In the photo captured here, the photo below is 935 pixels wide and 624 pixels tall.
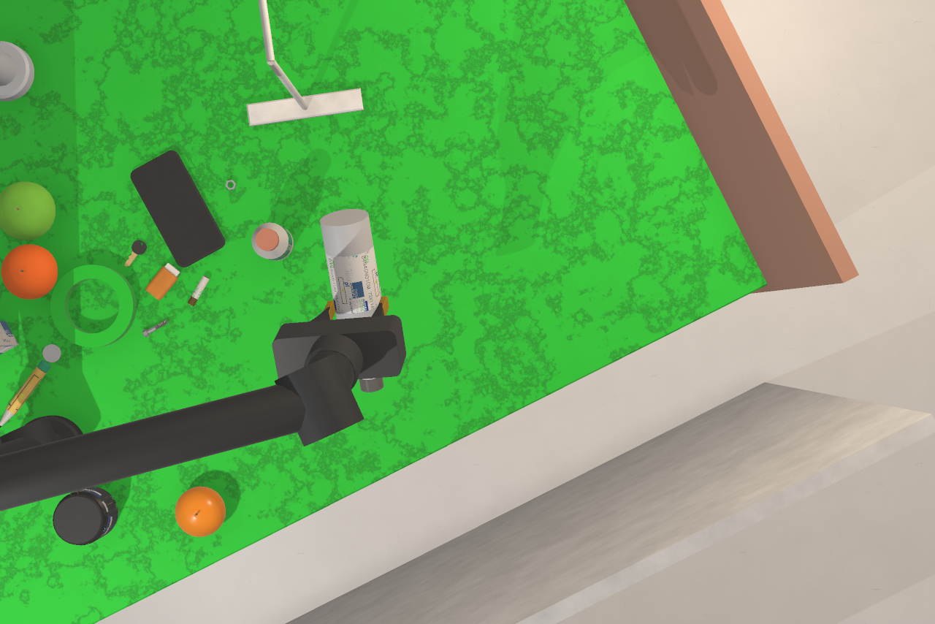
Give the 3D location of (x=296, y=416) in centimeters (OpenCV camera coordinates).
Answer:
(-18.5, 11.4, 185.6)

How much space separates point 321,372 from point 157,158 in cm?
64.9

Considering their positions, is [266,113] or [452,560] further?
[452,560]

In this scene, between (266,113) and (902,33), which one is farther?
(902,33)

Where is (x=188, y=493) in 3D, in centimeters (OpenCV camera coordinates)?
(-38.0, 24.8, 233.3)

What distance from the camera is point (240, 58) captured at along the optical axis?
2.387m

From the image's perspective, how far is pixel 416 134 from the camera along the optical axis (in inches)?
93.93

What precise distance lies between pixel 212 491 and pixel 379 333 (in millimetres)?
497

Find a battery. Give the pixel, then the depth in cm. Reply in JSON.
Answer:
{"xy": [198, 291], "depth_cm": 237.4}

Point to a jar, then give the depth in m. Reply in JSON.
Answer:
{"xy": [85, 516], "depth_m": 2.286}

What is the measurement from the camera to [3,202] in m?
2.317

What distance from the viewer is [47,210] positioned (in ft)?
7.636

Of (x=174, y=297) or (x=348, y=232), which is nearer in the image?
(x=348, y=232)

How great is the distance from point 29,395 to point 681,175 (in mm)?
958

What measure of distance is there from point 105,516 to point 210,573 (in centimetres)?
70.6

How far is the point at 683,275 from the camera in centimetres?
238.4

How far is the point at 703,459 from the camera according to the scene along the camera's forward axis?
2435mm

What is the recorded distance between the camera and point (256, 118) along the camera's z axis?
2374mm

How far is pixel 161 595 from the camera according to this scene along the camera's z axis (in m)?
2.985
